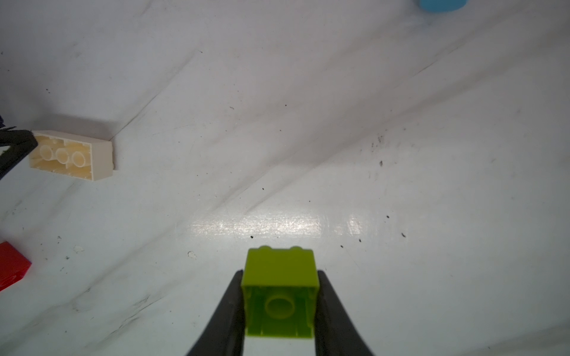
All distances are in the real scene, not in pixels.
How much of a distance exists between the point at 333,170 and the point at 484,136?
11.3cm

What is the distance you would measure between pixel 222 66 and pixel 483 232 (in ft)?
0.821

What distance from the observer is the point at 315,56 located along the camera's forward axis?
0.498 feet

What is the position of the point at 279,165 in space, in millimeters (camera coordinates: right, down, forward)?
(0, -5, 174)

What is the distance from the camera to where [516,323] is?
0.179 m

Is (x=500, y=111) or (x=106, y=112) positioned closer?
(x=500, y=111)

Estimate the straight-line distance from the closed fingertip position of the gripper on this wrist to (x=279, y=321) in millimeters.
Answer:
14

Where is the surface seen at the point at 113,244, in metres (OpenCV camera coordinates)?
(-0.179, 0.074, 0.216)

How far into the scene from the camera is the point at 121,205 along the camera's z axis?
0.203 m

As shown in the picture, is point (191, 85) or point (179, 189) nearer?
point (191, 85)

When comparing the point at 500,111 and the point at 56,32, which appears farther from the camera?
the point at 56,32

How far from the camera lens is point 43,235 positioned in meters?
0.225

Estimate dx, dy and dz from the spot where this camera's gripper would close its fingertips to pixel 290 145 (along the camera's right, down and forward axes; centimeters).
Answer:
(0.9, -7.1, 7.4)

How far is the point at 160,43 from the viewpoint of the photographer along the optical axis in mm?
163

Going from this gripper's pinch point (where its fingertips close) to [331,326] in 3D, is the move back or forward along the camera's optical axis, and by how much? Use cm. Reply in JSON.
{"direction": "back", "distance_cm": 3.2}

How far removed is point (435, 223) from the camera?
0.554ft

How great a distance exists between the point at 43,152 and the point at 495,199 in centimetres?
38.1

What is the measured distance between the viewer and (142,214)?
7.97 inches

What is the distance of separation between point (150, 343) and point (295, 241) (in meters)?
0.226

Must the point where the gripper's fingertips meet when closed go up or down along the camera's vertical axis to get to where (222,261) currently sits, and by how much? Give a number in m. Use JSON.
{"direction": "down", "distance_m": 0.036}

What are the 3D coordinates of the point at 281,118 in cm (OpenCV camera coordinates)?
(0.3, -4.1, 16.5)

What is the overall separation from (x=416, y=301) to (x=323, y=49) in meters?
0.225

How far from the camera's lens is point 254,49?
0.156 m

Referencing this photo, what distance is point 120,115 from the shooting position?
0.595 feet

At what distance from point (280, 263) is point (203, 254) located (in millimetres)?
146
